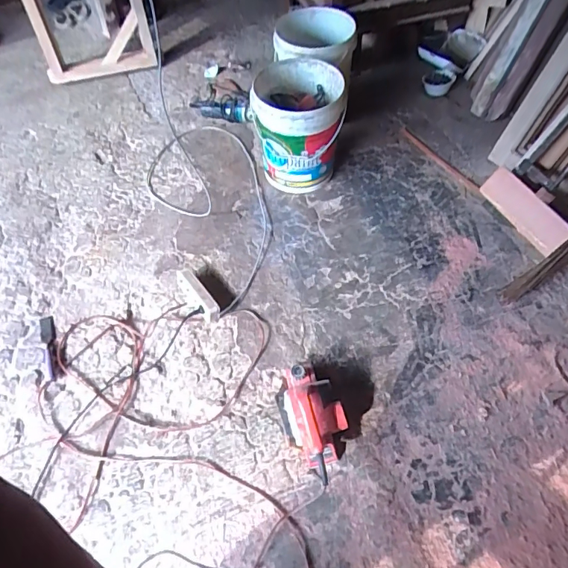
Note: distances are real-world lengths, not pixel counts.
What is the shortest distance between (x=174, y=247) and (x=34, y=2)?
121.3 cm

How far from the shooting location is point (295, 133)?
4.967 feet

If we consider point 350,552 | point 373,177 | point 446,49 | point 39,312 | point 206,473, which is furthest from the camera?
point 446,49

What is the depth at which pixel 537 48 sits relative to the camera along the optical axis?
1.766m

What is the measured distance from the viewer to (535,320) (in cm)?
138.3

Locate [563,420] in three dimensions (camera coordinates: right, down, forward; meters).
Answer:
(0.735, 0.359, 1.222)

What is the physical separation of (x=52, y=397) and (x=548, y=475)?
4.374 ft

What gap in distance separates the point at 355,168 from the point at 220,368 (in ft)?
3.160

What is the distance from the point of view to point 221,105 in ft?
6.382

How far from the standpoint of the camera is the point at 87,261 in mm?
1574

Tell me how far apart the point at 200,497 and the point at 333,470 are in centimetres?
34.0

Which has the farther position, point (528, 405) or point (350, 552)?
point (528, 405)

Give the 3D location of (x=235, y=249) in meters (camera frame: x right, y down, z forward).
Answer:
(-0.162, -0.117, 1.571)

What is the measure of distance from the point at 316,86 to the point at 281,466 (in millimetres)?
1242

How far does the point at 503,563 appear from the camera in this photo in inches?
41.22

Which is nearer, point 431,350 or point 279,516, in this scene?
point 279,516

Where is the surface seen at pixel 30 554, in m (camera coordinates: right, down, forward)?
(-0.159, 0.170, 0.293)

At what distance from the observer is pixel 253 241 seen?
1.599m

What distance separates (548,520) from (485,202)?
1030 mm

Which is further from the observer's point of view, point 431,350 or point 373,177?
point 373,177

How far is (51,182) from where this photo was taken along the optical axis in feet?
5.938

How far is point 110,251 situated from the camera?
1.606 meters

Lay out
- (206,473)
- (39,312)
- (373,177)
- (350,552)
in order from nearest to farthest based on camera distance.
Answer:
(350,552) < (206,473) < (39,312) < (373,177)
